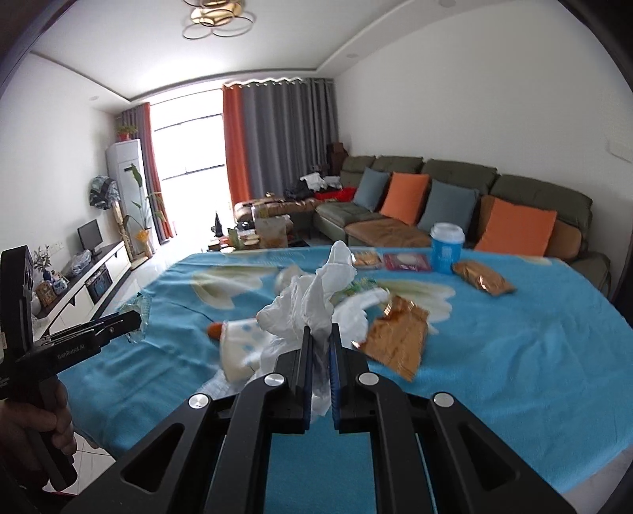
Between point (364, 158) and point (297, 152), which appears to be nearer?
point (364, 158)

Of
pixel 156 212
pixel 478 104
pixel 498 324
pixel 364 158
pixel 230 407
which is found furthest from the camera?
pixel 156 212

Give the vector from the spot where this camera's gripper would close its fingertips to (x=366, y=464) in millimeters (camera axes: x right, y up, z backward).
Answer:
(33, -101, -3)

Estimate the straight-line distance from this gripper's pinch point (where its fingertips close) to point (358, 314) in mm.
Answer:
96

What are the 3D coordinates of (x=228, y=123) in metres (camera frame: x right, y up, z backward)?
(-1.375, 2.278, -2.961)

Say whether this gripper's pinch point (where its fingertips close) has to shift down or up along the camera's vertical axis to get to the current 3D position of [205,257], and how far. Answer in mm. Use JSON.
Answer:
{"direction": "up", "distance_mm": 72}

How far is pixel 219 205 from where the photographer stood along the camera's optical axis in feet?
12.082

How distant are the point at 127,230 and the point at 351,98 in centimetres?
369.6

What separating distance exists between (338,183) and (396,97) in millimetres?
1358

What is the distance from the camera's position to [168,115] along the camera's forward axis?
2.665 m

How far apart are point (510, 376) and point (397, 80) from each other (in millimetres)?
2861

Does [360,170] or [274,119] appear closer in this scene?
[360,170]

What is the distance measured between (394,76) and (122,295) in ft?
12.270

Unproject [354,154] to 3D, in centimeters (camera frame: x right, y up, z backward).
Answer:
(52.0, 175.4, -324.4)

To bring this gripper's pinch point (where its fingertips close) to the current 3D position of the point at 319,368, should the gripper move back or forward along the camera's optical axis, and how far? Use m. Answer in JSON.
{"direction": "back", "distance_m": 0.024}

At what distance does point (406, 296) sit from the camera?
0.324 meters

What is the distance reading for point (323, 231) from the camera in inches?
92.59

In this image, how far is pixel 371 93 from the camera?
7.845 feet

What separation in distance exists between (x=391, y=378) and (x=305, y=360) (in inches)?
5.94

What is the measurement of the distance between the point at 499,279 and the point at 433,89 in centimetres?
219.5

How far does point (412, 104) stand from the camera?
1.855m

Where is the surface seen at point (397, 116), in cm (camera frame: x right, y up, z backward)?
(84.9, 170.9, -213.7)

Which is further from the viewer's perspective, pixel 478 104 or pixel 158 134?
pixel 158 134

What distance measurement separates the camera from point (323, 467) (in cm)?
13.3

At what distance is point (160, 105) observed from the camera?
8.252 ft

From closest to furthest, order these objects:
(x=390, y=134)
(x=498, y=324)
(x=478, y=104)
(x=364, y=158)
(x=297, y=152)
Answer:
1. (x=498, y=324)
2. (x=478, y=104)
3. (x=390, y=134)
4. (x=364, y=158)
5. (x=297, y=152)

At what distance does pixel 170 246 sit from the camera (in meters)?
3.103
